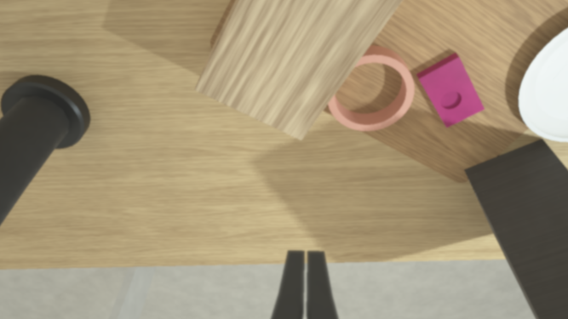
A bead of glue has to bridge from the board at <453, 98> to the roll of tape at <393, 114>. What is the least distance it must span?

around 0.7 centimeters

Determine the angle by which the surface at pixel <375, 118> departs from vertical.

around 0 degrees

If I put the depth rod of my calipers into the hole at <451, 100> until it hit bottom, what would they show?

around 0.5 centimeters

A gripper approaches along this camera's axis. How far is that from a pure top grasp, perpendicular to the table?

around 38 degrees

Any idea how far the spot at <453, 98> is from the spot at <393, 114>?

around 7.0 centimeters

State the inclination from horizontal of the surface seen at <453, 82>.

around 0 degrees

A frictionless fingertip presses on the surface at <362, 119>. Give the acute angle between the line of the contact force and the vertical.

around 90 degrees

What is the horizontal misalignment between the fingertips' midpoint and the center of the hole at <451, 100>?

around 20.3 centimeters

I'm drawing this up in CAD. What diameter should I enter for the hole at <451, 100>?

around 2.3 centimeters

